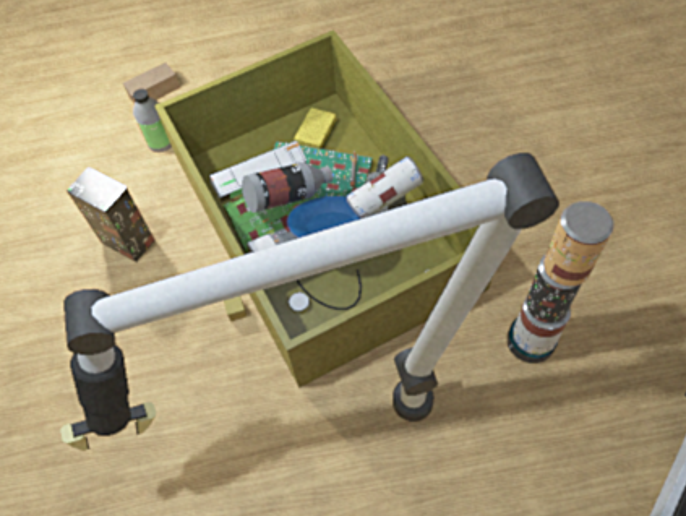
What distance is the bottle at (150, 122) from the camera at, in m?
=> 1.43 metres
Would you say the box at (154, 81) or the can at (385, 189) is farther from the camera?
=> the box
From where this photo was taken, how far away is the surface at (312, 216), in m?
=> 1.27 metres
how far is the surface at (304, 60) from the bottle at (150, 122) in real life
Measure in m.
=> 0.35 metres
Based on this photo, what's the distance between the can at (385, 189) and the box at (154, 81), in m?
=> 0.68 metres
